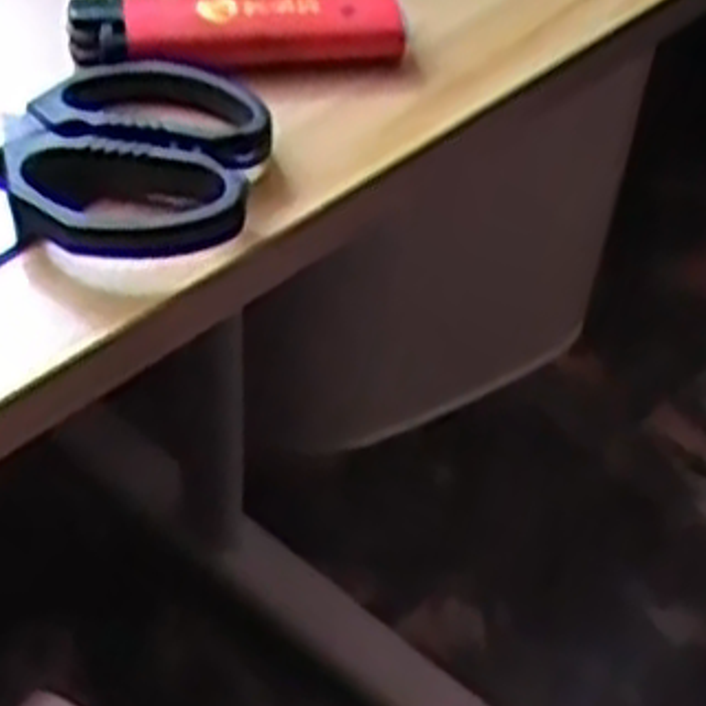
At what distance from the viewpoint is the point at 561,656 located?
1.22 meters

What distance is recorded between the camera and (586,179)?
1187 mm

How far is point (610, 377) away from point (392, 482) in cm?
24.5

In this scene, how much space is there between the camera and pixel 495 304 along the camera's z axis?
1.33 meters

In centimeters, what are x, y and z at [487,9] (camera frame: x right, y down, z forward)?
(3.5, -9.0, 38.6)

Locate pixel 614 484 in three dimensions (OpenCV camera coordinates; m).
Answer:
(0.252, 0.127, 1.391)

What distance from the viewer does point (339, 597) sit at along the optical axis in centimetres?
120.2

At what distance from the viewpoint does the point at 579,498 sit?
1.36 m

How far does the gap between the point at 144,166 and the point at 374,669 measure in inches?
35.17

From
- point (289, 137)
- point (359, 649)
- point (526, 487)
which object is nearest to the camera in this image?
point (289, 137)

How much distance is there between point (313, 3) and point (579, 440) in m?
1.11

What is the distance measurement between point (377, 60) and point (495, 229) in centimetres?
90.0

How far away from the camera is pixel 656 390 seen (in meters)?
1.43

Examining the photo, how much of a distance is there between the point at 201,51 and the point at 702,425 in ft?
3.77

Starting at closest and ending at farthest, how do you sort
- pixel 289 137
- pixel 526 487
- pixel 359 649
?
pixel 289 137 → pixel 359 649 → pixel 526 487

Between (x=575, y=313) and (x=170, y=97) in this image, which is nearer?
(x=170, y=97)

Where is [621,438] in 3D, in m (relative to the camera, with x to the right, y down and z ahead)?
(0.263, 0.084, 1.420)

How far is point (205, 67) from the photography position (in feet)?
1.09

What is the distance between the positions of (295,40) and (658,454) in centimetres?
112.4

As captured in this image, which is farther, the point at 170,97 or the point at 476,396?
the point at 476,396

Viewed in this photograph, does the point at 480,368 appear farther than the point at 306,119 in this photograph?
Yes

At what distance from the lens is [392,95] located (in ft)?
1.13

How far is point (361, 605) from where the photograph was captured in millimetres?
1199
